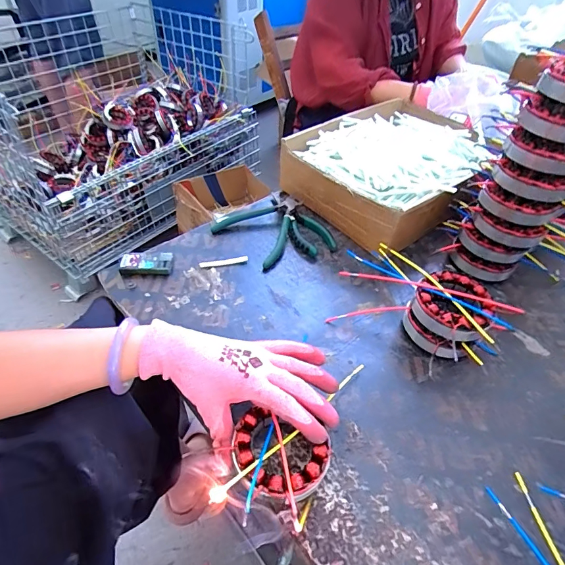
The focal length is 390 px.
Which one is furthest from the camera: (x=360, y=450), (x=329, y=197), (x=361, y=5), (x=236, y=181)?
(x=236, y=181)

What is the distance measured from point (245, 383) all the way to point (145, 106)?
49.17 inches

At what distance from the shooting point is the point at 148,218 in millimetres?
1244

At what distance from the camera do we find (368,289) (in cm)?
53.7

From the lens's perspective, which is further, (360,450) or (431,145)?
(431,145)

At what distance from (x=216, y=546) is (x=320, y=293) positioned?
60.6 centimetres

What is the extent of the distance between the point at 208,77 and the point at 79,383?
140.1cm

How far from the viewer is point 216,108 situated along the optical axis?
1479mm

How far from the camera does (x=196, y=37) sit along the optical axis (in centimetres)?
141.6

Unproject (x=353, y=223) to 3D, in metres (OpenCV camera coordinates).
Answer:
(0.104, -0.086, 0.580)

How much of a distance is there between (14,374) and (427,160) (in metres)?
0.598

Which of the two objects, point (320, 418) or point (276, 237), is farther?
point (276, 237)

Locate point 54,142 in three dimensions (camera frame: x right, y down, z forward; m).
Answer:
(-0.881, -0.543, 1.490)

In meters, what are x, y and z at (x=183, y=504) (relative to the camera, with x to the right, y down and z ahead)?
(-0.171, 0.380, 0.677)

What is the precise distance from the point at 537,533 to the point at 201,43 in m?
1.584

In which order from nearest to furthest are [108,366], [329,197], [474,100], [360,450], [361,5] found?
[108,366], [360,450], [329,197], [474,100], [361,5]

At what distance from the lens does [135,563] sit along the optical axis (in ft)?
2.532

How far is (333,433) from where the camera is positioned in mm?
397

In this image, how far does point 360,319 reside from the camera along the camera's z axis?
1.633ft

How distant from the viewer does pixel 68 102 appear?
1.473 meters

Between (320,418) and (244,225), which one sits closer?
(320,418)

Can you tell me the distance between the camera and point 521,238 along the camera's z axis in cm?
50.5

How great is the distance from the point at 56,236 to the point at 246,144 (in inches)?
28.72
